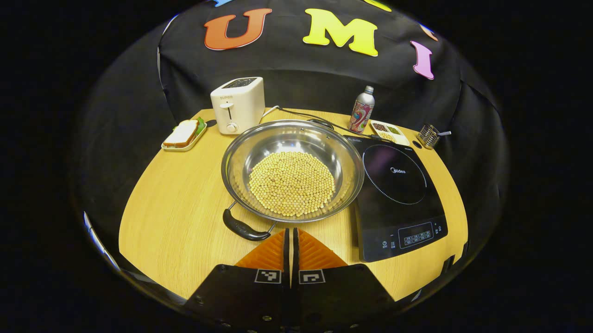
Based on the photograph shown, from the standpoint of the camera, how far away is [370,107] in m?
0.373

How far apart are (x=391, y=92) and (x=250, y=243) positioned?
854mm

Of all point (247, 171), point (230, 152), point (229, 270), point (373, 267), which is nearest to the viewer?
point (229, 270)

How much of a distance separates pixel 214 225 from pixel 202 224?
0.028 m

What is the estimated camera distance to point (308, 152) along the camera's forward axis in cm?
35.7

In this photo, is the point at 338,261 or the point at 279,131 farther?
the point at 279,131

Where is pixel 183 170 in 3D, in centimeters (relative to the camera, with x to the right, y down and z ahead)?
(-28.5, 0.3, 30.0)

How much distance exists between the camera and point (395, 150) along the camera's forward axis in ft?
1.086

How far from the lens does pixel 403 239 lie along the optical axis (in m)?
0.171

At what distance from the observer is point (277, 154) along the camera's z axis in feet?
1.144

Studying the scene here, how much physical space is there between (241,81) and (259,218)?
1.497ft

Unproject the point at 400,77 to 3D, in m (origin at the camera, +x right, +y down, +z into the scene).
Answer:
(0.509, -0.509, 0.440)

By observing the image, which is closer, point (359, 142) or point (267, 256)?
point (267, 256)

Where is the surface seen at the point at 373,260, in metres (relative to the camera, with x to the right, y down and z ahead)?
(0.114, 0.150, 0.153)

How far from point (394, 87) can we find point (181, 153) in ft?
3.040

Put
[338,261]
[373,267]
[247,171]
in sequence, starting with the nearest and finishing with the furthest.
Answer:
[338,261] < [373,267] < [247,171]

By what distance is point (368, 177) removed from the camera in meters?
0.264

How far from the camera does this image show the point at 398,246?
0.537ft

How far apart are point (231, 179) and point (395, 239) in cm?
29.8

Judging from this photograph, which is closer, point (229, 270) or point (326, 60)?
point (229, 270)

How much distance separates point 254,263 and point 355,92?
29.87 inches

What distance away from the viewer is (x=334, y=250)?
0.207 m

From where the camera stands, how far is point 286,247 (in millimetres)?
108
